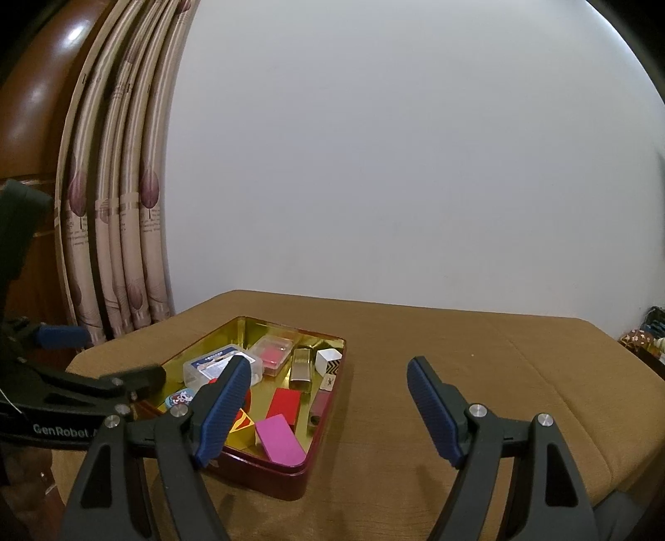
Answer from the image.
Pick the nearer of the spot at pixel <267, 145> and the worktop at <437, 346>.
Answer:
the worktop at <437, 346>
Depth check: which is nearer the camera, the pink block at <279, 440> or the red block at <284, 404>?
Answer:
the pink block
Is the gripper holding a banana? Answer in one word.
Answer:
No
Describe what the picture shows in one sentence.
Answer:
A gripper with blue-padded fingers is in front of a brown covered surface holding a gold-lined tray of small colourful items, with a pale wall and a patterned curtain behind.
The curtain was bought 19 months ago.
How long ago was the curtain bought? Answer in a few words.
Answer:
19 months ago
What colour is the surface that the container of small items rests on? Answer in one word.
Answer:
Brown
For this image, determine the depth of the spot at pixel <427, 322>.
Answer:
roughly 21.9 in
